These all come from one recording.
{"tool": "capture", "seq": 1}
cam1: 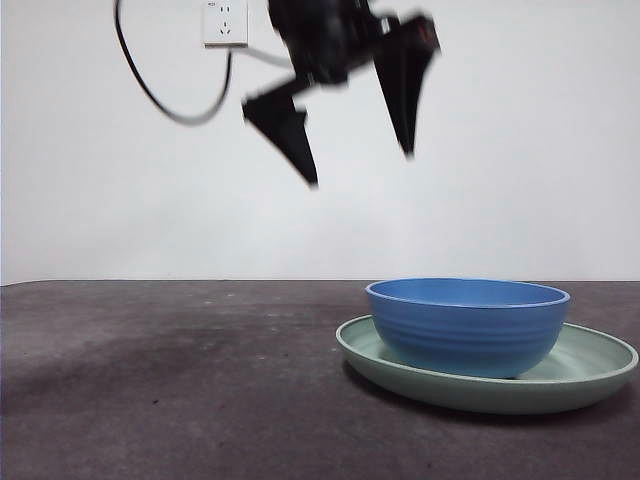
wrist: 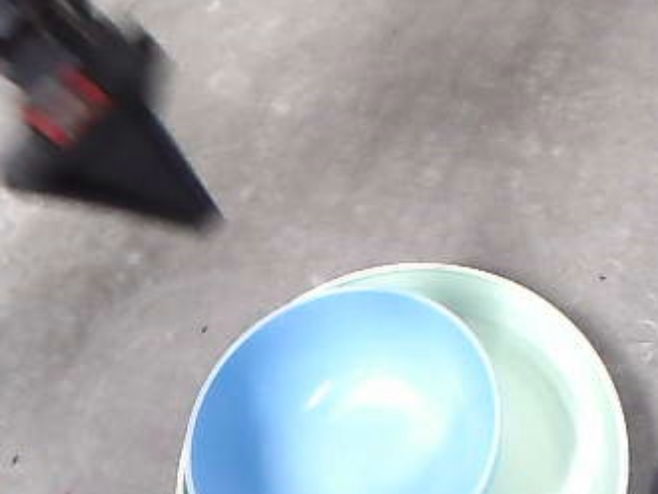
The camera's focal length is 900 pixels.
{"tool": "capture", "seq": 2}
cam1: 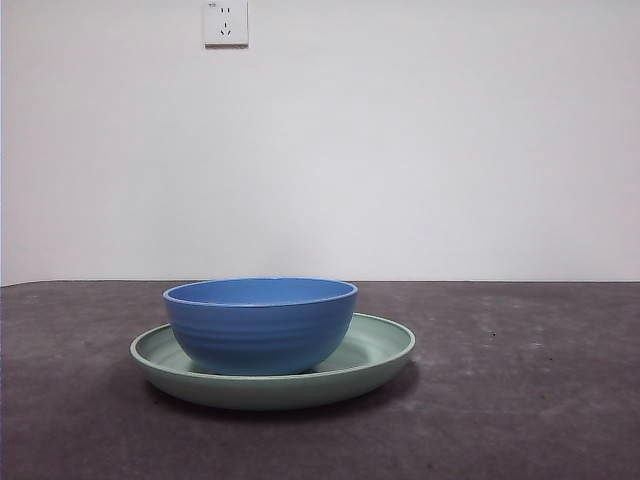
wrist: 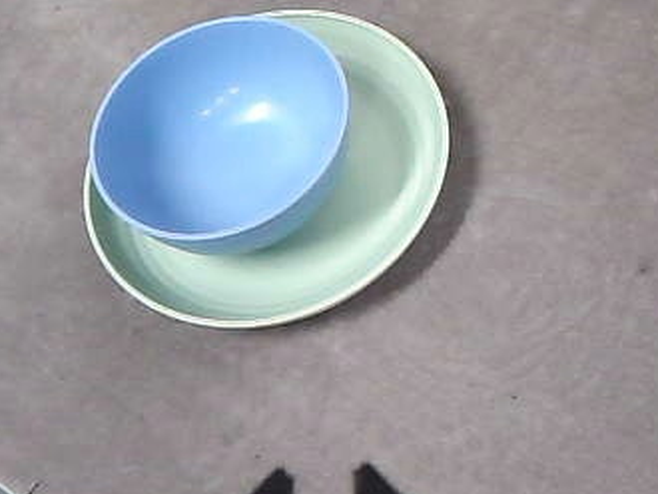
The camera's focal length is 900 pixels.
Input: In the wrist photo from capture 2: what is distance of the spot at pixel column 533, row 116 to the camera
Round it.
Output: Estimated at 0.48 m.
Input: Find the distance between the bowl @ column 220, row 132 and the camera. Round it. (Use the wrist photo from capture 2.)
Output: 0.50 m or so.
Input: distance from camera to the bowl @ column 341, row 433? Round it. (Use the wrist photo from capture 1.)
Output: Roughly 0.42 m from the viewpoint.
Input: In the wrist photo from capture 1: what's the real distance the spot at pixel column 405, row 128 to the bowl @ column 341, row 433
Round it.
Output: Roughly 0.20 m in a straight line.
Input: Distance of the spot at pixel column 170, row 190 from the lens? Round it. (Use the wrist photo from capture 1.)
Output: Depth: 0.34 m.
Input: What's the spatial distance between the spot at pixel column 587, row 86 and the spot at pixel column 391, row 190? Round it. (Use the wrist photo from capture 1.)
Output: Around 0.12 m, point to point.
